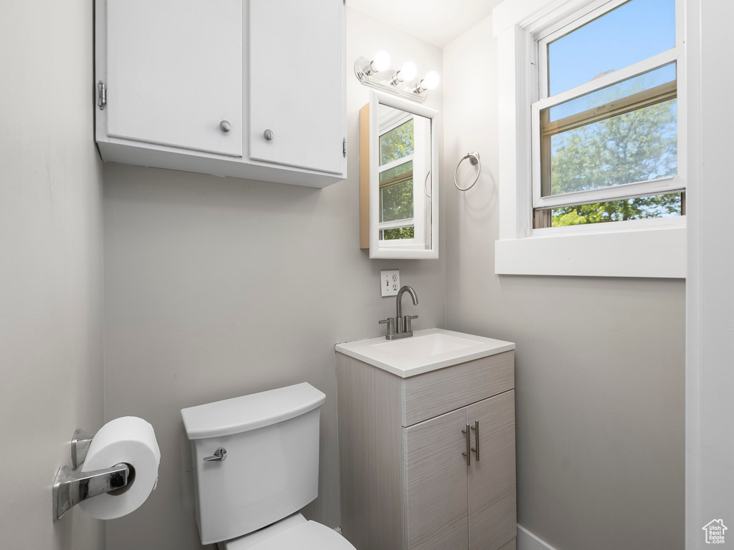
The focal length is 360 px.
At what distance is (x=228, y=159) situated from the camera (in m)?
1.06

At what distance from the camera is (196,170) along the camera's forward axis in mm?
1203

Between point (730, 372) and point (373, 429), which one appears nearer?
point (730, 372)

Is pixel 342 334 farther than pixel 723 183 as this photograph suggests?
Yes

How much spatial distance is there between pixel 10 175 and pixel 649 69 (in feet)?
5.39

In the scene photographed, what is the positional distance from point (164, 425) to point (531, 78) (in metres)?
1.95

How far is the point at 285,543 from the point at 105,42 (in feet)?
4.69

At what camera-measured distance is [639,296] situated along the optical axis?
1.19 m

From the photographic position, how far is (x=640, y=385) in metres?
1.20

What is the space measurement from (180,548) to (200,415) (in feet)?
1.66

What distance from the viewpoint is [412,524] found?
3.78ft

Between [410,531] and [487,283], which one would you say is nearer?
[410,531]

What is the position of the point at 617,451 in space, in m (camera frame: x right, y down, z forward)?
(0.87, 0.62, 1.25)

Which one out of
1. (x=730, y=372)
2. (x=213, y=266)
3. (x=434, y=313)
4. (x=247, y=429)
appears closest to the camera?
(x=730, y=372)

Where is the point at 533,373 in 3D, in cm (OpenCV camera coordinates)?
(69, 41, 148)

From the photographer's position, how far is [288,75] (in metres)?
1.15

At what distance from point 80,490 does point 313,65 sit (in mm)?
1238

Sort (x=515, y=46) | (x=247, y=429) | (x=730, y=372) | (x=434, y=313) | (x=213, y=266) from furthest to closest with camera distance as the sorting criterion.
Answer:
1. (x=434, y=313)
2. (x=515, y=46)
3. (x=213, y=266)
4. (x=247, y=429)
5. (x=730, y=372)

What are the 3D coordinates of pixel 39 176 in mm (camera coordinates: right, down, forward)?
(-370, -111, 405)

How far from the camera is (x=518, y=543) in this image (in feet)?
4.99

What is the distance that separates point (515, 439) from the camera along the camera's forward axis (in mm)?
1492

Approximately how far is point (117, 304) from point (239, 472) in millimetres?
640

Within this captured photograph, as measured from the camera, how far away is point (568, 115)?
142 centimetres
